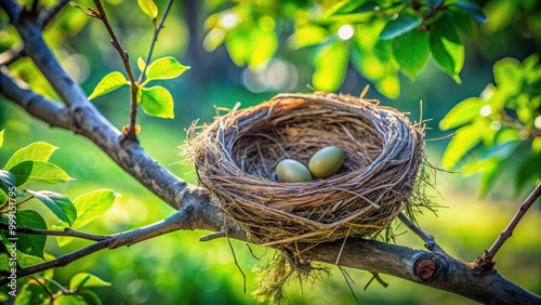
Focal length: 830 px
<question>What distance separates the pale green egg at (326,161) from the camera?</question>
<answer>~53.3 cm.</answer>
<question>What distance separates the small green leaf at (447,48) from the camera?</question>
<answer>~50.3 cm.</answer>
<question>What distance separates the point at (390,254) from the camera?</question>
<answer>~40.5 cm.</answer>
<question>What distance separates the point at (400,135) from the camera?</question>
<answer>~46.7 cm.</answer>
